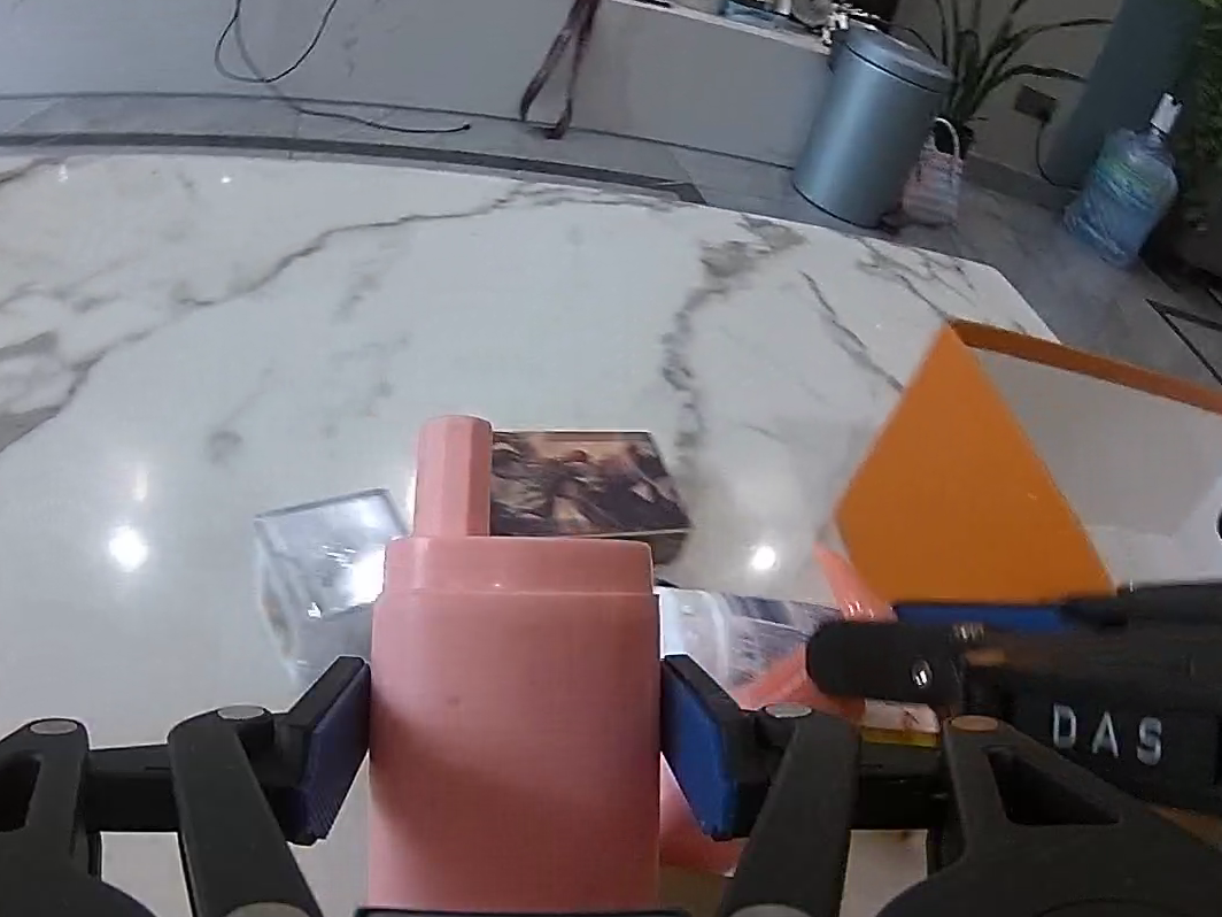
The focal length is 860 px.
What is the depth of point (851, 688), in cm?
16.9
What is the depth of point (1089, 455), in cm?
37.8
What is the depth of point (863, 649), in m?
0.167
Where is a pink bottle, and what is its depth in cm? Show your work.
Position in the image: (513, 614)
Edge pixels: (371, 663), (659, 666)
Apparent size = √((659 - 371)² + (666 - 663)²) = 288 px
Real size ≈ 4.5 cm
Depth = focal length · real size / apparent size = 860 · 4.5 / 288 = 13.4 cm
